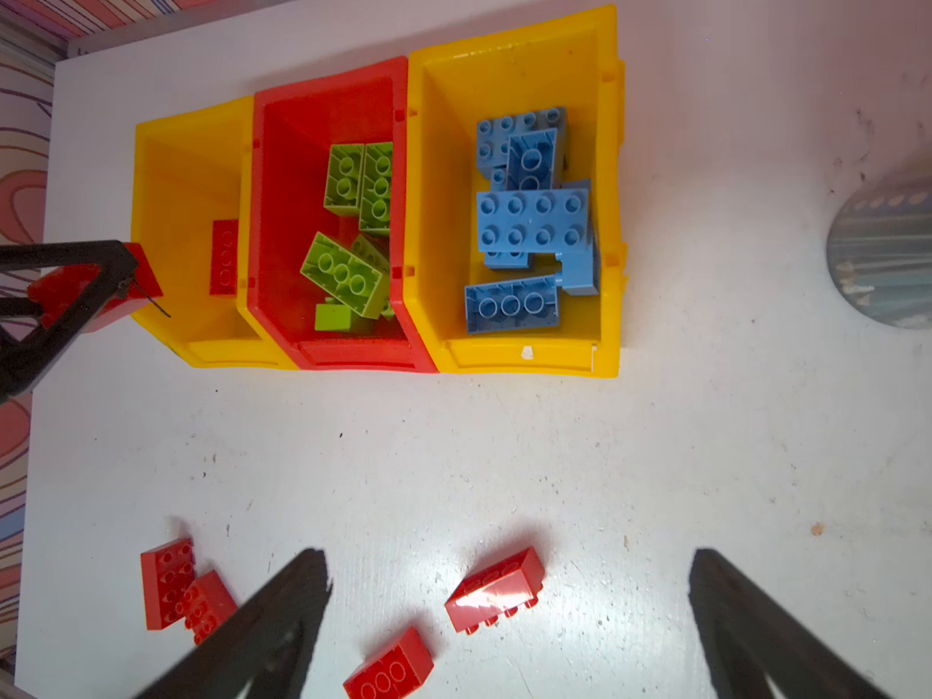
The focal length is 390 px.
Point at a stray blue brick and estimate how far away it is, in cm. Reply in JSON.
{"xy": [515, 304], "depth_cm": 27.2}
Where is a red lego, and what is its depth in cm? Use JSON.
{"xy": [488, 595], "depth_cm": 25.8}
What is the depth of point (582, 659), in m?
0.269
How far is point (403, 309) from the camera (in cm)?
23.4
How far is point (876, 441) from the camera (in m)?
0.224
